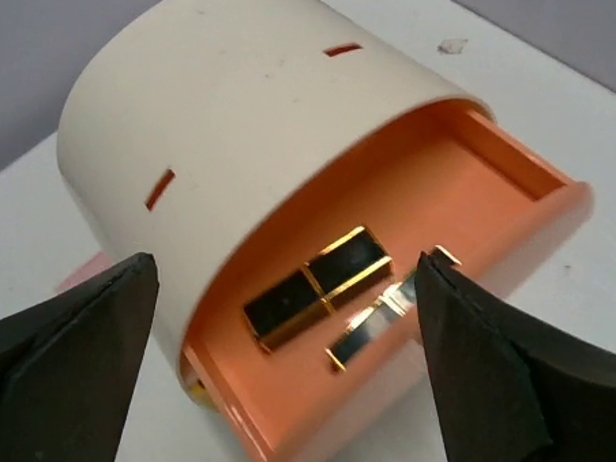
Report the point-to-point distance between the spot at pixel column 74, row 303 and the spot at pixel column 11, row 405.
a: 3.0 centimeters
b: 1.5 centimeters
-> a
Which of the spot at pixel column 534, row 195 and the spot at pixel column 578, row 161 is the camera farther from?
a: the spot at pixel column 534, row 195
b: the spot at pixel column 578, row 161
-> b
Who's farther from the camera here, the spot at pixel column 11, row 405 or the spot at pixel column 97, row 123?
a: the spot at pixel column 11, row 405
b: the spot at pixel column 97, row 123
-> b
What depth would a depth sensor at the camera report for the spot at pixel column 524, row 183?
a: 6.7 centimeters
b: 13.5 centimeters
c: 27.2 centimeters
-> c
How far does the spot at pixel column 183, row 368 sit from the spot at pixel column 534, row 195?
a: 10.1 centimeters
b: 2.7 centimeters
c: 19.4 centimeters
d: 5.2 centimeters
-> c
